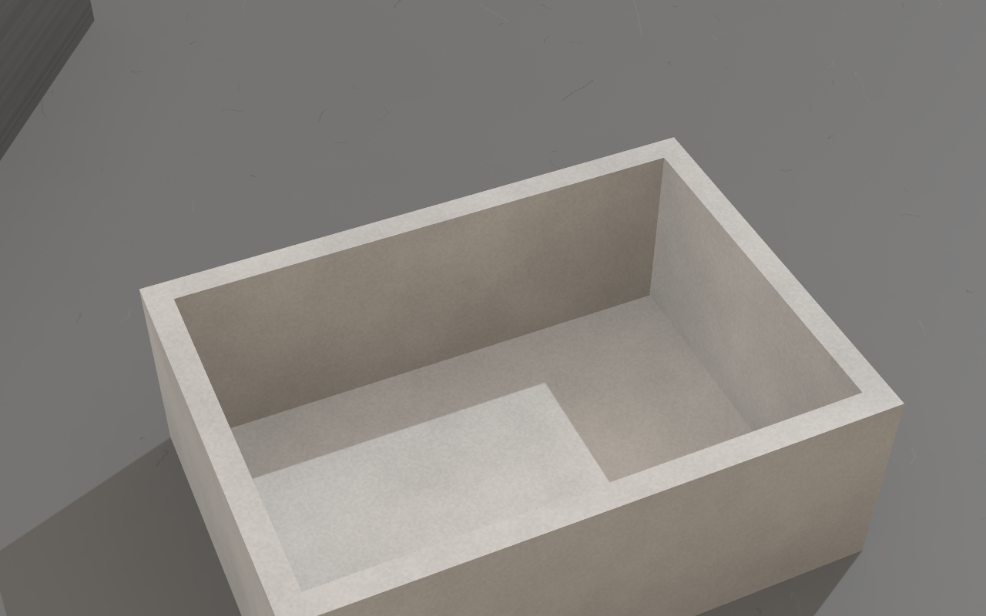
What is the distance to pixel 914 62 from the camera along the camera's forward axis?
1.464ft

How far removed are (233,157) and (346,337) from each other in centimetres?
9.7

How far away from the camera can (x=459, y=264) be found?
336 mm

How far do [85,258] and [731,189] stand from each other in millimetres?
166

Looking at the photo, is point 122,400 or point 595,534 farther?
point 122,400

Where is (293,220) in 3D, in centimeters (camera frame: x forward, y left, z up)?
(39.5, 5.1, 2.2)

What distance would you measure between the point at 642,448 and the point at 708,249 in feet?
0.150

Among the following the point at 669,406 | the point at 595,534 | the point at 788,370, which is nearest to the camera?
the point at 595,534

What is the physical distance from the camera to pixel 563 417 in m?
0.343

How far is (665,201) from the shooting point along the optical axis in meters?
0.348

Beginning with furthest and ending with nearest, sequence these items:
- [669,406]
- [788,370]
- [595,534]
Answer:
[669,406], [788,370], [595,534]

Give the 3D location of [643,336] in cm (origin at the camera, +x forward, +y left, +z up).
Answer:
(36.1, -3.5, -0.7)

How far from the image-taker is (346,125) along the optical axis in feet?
1.388

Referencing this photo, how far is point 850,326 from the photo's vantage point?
14.49 inches

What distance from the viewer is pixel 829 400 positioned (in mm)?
304

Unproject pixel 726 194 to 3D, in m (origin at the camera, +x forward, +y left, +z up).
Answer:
(0.403, -0.061, 0.030)

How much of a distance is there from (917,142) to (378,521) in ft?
0.630

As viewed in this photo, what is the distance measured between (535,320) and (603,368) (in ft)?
0.065

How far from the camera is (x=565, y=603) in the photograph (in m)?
0.285

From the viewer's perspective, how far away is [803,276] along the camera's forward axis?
38.1 cm

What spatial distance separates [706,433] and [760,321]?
3.2 cm

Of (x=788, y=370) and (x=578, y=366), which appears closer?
(x=788, y=370)
